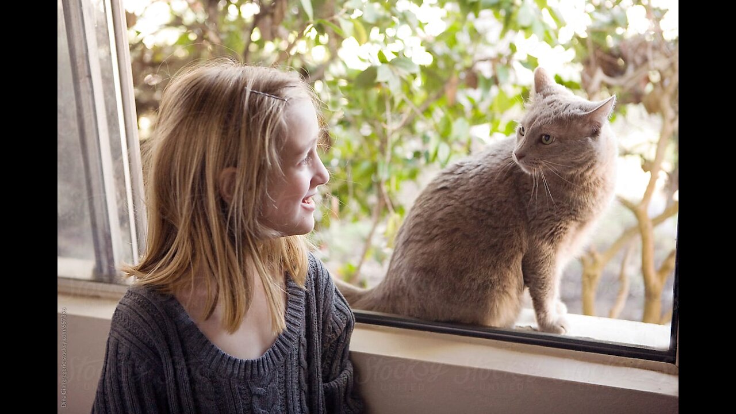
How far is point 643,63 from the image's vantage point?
1.08 meters

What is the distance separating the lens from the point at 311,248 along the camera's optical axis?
963mm

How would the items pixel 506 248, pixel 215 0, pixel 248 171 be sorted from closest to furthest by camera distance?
pixel 248 171 < pixel 506 248 < pixel 215 0

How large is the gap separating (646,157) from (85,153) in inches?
44.9

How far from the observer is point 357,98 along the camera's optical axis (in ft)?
4.02

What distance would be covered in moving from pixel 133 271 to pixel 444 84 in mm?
795

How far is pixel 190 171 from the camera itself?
28.2 inches

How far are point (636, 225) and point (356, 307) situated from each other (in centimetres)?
60

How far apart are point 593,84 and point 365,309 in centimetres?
70

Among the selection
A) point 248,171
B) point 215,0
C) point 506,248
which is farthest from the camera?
point 215,0

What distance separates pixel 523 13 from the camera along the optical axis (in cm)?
99

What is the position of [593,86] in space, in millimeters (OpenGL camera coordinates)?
(495, 265, -1130)

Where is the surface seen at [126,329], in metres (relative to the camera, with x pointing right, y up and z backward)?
(-0.34, -0.17, -0.72)

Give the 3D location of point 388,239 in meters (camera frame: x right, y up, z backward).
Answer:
(0.06, -0.09, -1.38)

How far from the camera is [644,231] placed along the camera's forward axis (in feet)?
3.44

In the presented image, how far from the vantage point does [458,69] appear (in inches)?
47.6

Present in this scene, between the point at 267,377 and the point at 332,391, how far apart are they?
138 millimetres

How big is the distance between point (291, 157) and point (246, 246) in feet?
0.49

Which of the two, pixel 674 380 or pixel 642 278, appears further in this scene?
pixel 642 278

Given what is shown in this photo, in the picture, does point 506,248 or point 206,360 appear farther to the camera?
point 506,248

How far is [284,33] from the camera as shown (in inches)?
44.6

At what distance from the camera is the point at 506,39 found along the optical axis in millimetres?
1152
